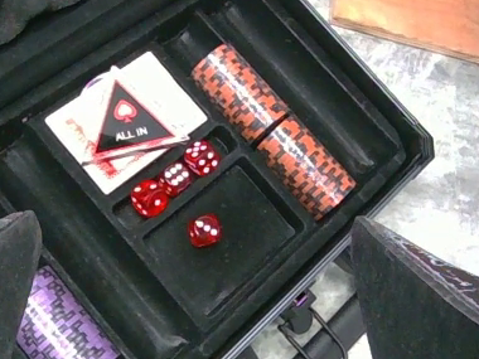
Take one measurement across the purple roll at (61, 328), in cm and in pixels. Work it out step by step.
Actual span ≈ 3.9 cm
Opposite edges: (27, 357), (84, 310)
Apparent span = sqrt((84 - 27)^2 + (357 - 310)^2) = 74 px
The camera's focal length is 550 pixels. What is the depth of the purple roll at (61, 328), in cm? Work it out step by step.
Distance from the camera = focal length * actual span / apparent span = 550 * 3.9 / 74 = 29.0 cm
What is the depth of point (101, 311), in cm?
33.3
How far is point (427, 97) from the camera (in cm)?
47.4
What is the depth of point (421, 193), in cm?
44.1
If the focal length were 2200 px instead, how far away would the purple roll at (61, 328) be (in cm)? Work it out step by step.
Distance from the camera = focal length * actual span / apparent span = 2200 * 3.9 / 74 = 115.9 cm
